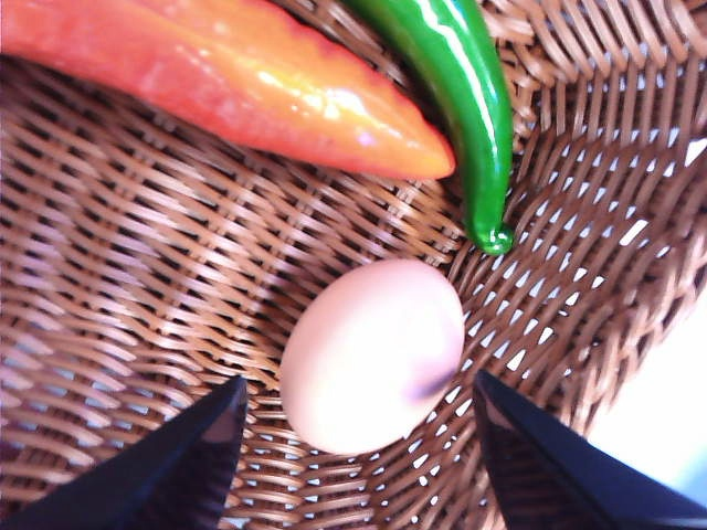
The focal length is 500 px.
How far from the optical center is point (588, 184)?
0.464 feet

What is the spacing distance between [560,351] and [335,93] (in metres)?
0.085

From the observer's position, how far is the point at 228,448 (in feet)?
0.352

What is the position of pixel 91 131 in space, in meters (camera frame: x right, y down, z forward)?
(-0.072, -0.035, 0.132)

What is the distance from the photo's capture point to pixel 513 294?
5.74 inches

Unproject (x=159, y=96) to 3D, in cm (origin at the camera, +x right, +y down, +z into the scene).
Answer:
(-4.4, -3.5, 10.6)

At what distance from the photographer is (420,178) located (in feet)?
0.449

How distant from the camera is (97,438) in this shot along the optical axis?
0.140m

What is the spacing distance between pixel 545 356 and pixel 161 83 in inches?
4.38

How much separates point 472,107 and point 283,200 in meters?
0.059

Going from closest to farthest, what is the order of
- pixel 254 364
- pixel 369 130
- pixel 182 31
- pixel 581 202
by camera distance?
1. pixel 182 31
2. pixel 369 130
3. pixel 581 202
4. pixel 254 364

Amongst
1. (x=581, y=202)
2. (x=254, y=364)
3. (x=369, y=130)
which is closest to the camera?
(x=369, y=130)

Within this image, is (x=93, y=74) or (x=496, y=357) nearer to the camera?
(x=93, y=74)

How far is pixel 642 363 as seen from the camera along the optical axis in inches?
4.73

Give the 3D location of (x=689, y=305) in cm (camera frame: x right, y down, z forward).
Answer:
(7.5, 1.0, 11.7)

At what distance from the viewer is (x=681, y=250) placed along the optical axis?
116mm

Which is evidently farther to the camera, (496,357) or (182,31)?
(496,357)

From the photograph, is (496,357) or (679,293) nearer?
(679,293)

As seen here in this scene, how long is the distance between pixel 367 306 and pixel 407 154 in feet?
0.132

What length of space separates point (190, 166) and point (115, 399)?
0.071 meters

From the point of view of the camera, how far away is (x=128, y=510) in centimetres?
7.1

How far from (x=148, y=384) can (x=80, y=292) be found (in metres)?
0.033

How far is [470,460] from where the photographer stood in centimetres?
14.0
